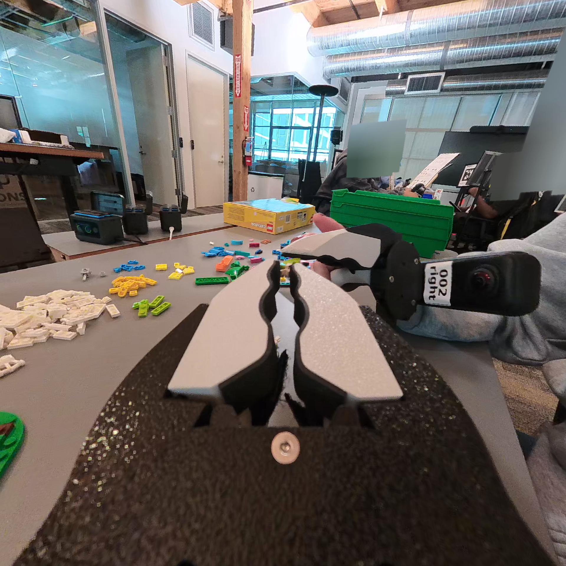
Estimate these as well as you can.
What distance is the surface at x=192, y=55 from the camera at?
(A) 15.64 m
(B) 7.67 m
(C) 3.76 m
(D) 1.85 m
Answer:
C
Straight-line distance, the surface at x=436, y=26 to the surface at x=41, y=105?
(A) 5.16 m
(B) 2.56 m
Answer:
A
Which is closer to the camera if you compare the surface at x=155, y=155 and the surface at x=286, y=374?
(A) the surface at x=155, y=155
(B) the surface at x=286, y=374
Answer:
B
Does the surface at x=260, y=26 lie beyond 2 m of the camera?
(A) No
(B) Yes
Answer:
B
